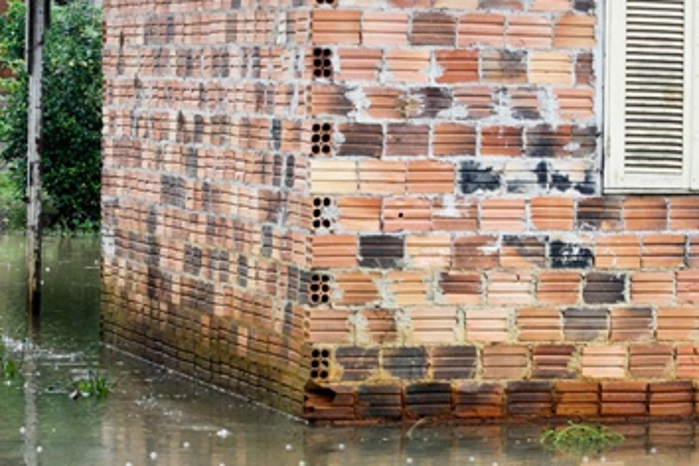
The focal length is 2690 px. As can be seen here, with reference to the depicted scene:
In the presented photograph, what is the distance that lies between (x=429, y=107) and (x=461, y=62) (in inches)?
11.0

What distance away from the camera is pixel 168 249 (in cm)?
1568

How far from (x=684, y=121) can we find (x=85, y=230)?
1289 centimetres

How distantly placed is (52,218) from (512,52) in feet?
42.9

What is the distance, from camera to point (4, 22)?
27340mm

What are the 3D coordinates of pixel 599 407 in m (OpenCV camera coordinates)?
(1.27, 0.89, 13.69)

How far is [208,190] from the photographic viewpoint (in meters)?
14.9

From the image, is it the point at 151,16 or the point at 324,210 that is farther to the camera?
the point at 151,16

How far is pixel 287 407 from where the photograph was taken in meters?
13.6

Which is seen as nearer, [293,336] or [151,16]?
[293,336]

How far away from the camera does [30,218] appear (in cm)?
1836

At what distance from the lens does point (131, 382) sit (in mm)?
15055

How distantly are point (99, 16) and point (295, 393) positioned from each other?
42.4 feet

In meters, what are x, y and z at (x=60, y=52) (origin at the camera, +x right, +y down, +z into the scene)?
(-2.73, -1.71, 25.34)

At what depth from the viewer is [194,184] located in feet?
49.8

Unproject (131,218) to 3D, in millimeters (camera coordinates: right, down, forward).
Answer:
(-1338, -91, 16451)

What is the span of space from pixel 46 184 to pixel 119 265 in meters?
8.99

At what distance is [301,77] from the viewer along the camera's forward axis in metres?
13.3

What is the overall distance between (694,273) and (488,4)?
1740 mm

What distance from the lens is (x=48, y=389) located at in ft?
48.0

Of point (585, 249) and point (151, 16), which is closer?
point (585, 249)
